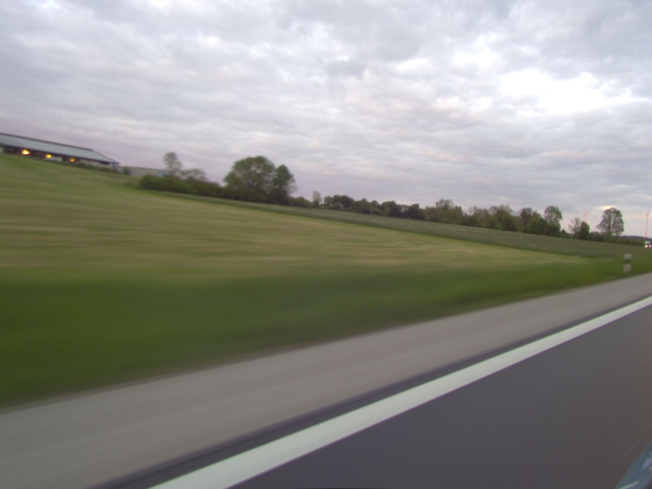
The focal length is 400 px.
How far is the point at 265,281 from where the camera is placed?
28.3 ft

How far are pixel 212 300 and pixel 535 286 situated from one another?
946cm

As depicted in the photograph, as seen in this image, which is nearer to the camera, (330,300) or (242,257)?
(330,300)

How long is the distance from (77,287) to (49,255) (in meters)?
5.72

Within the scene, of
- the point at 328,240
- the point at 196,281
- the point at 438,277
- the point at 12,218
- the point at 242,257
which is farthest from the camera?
the point at 328,240

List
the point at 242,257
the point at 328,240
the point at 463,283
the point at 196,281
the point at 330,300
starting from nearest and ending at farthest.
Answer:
1. the point at 330,300
2. the point at 196,281
3. the point at 463,283
4. the point at 242,257
5. the point at 328,240

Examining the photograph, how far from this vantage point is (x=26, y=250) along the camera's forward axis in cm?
1217

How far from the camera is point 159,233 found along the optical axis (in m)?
20.2

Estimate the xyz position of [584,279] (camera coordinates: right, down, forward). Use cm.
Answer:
(941, 122, 1438)

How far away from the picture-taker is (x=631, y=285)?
13.6 m

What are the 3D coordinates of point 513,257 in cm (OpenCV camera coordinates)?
(1325, 87, 2813)

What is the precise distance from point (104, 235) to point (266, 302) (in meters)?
12.9

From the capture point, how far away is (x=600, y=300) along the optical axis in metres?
10.3

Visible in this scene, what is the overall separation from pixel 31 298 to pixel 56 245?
805 cm

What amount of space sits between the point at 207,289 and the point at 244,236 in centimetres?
1690

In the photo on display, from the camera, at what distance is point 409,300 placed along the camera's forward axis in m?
8.39

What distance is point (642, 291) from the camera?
12223mm

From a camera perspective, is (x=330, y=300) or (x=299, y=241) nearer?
(x=330, y=300)

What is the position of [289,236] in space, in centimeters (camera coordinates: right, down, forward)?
(-250, -58, 2833)

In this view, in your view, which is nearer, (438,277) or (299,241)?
(438,277)

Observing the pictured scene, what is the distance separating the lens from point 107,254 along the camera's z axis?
12.7m

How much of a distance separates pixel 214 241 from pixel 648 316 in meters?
16.7

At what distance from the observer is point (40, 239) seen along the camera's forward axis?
14434 mm
